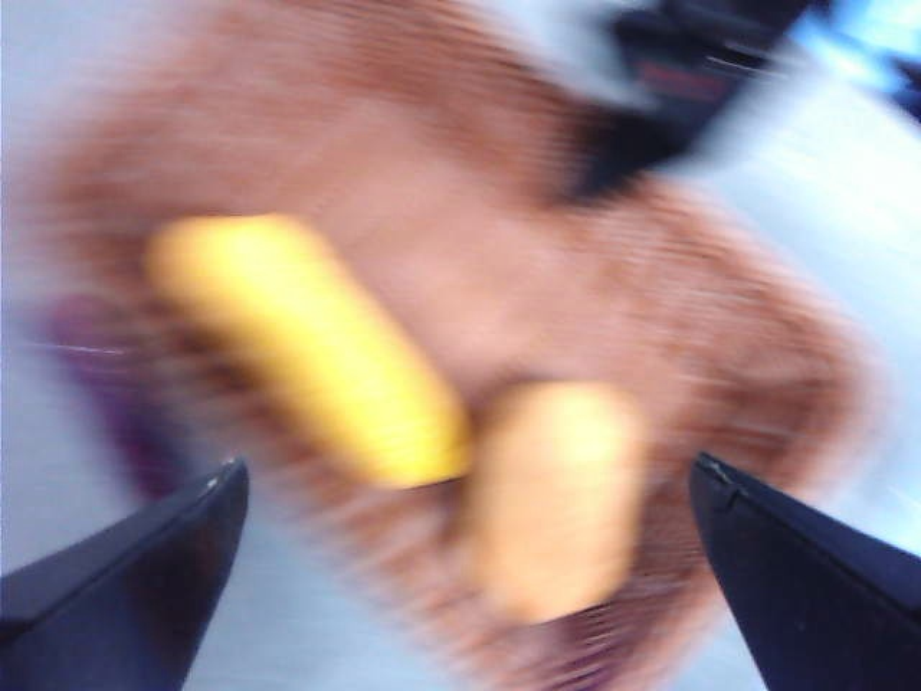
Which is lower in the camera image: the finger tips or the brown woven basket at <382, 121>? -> The finger tips are lower in the camera image.
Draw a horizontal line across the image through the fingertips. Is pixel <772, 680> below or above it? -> In the image, pixel <772, 680> is below the fingertips.
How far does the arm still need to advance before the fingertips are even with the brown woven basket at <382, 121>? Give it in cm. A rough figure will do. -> 25 centimeters forward.
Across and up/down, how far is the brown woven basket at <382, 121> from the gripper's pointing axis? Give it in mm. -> You'd move 47 millimeters to the left and 62 millimeters up.
